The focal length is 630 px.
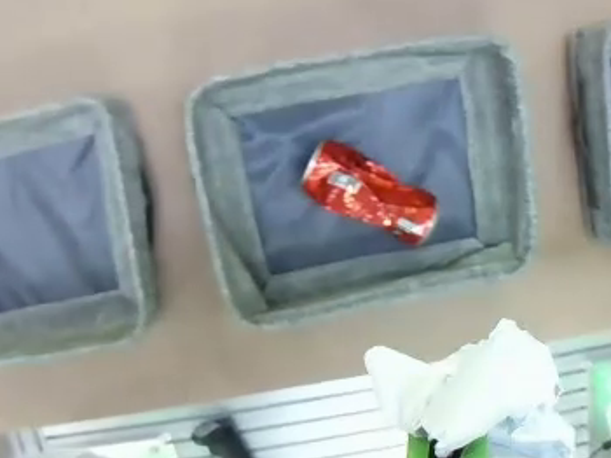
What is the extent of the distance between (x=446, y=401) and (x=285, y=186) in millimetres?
489

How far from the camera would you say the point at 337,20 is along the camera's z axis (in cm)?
58.5

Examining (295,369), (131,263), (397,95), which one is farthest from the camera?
(295,369)

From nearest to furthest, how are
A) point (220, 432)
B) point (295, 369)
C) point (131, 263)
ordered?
point (131, 263) < point (295, 369) < point (220, 432)

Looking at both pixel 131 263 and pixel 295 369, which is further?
pixel 295 369

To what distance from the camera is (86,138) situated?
59.6 cm

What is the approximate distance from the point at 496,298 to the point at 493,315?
1.9cm

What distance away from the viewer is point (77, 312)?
623 millimetres

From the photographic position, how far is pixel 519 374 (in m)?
0.12

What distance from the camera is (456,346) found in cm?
63.7

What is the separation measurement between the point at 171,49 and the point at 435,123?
0.863 ft

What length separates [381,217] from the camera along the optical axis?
561 millimetres

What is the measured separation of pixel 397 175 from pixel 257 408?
379 mm

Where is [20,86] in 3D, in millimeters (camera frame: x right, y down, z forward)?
(-294, -149, 595)

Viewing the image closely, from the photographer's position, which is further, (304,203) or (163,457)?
(163,457)

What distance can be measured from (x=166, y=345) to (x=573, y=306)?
43.2 cm

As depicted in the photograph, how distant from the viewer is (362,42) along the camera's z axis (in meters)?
0.59

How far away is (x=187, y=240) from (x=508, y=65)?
34.3 centimetres

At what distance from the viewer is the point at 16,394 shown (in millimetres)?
648

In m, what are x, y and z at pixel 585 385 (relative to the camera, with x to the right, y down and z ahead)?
(0.386, 0.214, 0.798)

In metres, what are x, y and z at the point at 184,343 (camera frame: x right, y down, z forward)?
(-0.126, 0.115, 0.638)

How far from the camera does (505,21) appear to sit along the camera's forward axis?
1.909 ft
